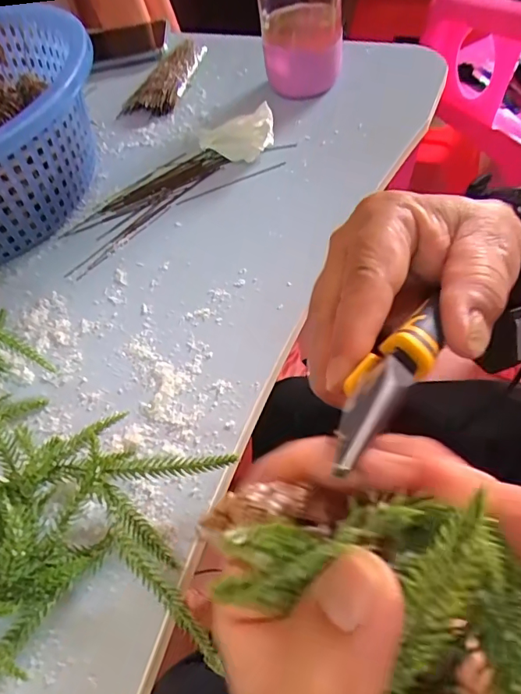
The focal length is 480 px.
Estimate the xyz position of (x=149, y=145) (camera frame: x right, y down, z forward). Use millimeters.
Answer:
(-104, -189, 450)

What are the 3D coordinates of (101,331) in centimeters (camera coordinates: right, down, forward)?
(-11.1, -1.1, 33.5)

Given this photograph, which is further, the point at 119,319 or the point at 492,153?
the point at 492,153

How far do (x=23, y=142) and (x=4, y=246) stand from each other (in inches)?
3.22

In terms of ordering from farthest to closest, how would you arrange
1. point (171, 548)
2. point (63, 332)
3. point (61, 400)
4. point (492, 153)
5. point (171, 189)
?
point (492, 153)
point (171, 189)
point (63, 332)
point (61, 400)
point (171, 548)

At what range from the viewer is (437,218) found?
19.5 centimetres

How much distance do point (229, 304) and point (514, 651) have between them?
0.836ft

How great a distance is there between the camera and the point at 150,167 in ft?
1.396

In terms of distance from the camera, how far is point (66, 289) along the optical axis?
0.363 m

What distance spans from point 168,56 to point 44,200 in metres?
0.250

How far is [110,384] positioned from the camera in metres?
0.309

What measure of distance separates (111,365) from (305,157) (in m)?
0.241

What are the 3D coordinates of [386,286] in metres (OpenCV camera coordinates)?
(0.047, -0.022, 0.178)

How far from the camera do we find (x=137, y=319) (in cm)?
33.7

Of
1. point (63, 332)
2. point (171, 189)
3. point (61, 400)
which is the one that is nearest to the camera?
point (61, 400)

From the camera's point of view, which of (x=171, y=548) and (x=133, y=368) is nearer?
(x=171, y=548)

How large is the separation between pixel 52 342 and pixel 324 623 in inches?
11.45

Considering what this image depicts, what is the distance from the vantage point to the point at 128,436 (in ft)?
0.931

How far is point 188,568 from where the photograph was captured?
237 mm

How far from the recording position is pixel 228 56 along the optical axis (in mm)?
487

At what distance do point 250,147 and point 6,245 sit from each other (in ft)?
0.691

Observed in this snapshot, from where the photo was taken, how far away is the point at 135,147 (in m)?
0.452

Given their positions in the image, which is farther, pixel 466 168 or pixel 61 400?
pixel 466 168
